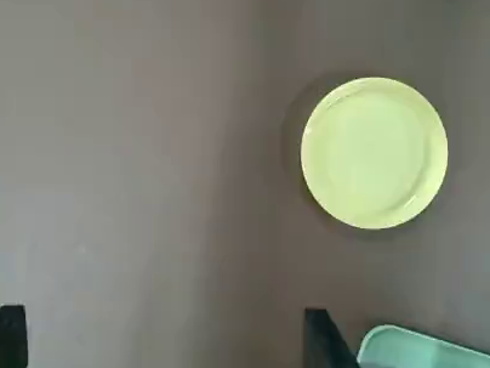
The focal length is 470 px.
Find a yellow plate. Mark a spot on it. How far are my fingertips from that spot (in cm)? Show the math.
Where the fingertips would meet: at (167, 315), depth ~ 15.6 cm
Yellow plate: at (375, 154), depth ~ 59.0 cm
Forward = object depth - fingertip depth = 59.0 - 15.6 = 43.4 cm
Right of the fingertips ~ 23.8 cm
Down from the fingertips ~ -6.0 cm
Distance = sqrt(forward**2 + right**2 + down**2) = sqrt(43.4**2 + 23.8**2 + (-6.0)**2) = 49.9 cm
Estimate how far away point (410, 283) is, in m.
0.596
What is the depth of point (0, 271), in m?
0.567
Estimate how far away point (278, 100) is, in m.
0.588
